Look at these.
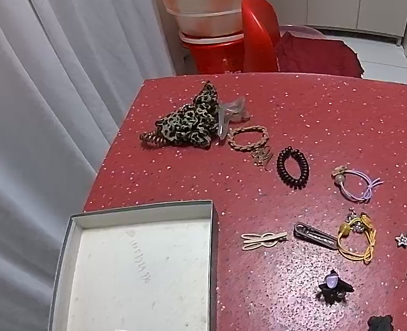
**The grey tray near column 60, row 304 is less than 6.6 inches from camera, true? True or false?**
False.

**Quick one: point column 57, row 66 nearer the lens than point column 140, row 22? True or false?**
True.

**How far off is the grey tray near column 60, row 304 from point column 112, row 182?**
About 7.7 inches.

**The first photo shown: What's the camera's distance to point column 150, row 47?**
About 42.1 inches.

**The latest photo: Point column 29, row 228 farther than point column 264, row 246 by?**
About 8.3 inches.

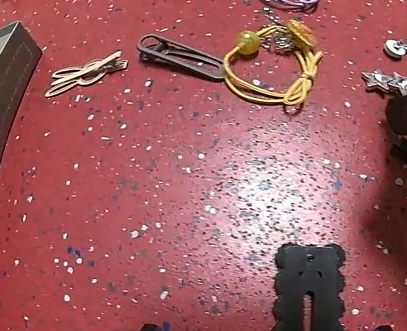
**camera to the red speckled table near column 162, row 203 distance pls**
About 5.3 inches.

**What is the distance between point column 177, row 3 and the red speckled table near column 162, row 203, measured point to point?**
About 5.6 inches.

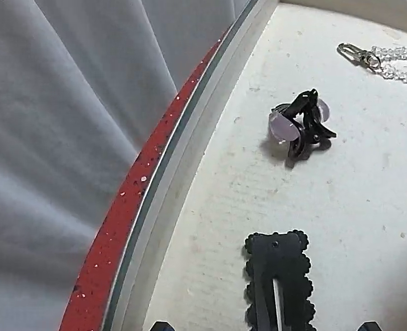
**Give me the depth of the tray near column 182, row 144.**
About 5.6 inches.

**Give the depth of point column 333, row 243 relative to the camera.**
About 5.0 inches.

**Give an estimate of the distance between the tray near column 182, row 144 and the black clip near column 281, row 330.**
About 3.6 inches.

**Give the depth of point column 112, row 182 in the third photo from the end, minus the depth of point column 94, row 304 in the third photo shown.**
12.7 inches.

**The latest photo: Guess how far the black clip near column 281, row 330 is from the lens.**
About 4.4 inches.

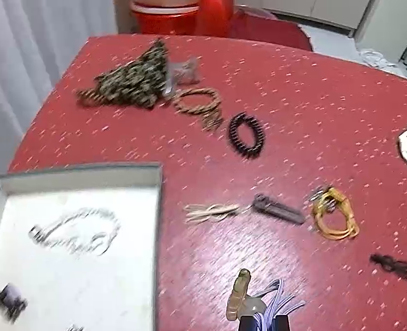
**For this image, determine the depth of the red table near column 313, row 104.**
About 16.4 inches.

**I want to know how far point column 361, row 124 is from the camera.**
About 15.7 inches.

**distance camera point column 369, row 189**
About 13.1 inches.

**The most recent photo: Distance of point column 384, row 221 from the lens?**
About 12.1 inches.

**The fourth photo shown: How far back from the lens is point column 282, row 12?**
About 63.9 inches.

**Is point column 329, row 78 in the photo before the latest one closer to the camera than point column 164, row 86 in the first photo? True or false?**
True.

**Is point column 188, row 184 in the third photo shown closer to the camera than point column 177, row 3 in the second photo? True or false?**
True.

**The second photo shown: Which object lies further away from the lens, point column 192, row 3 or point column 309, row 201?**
Point column 192, row 3.

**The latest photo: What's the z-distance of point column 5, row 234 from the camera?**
About 11.8 inches.

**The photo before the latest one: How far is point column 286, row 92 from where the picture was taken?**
About 6.8 inches.

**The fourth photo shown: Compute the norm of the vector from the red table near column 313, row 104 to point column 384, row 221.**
About 7.6 inches.

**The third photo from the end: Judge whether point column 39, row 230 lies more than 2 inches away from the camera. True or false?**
True.

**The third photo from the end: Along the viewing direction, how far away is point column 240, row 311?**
About 4.3 inches.

